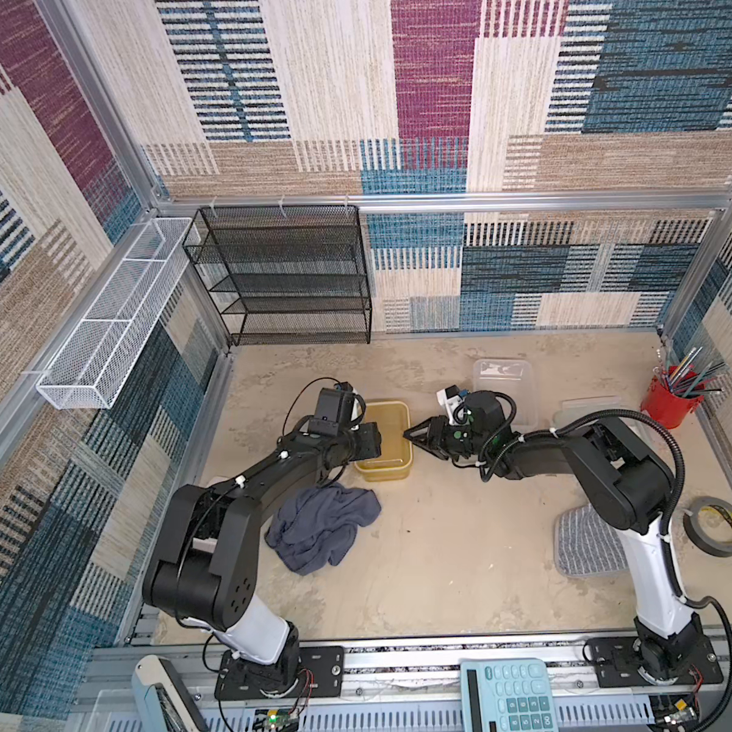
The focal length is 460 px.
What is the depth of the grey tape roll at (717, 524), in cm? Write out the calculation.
Real size: about 11.4 cm
Edge pixels: (717, 495), (717, 554)
Size in the image = 554 - 495 = 59 px
Depth = focal length * real size / size in the image = 460 * 11.4 / 59 = 88.9 cm
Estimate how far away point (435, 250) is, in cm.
107.9
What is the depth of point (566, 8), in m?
0.71
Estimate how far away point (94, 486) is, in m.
0.79
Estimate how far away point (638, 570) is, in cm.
62.7
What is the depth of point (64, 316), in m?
0.72
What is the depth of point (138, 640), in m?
0.81
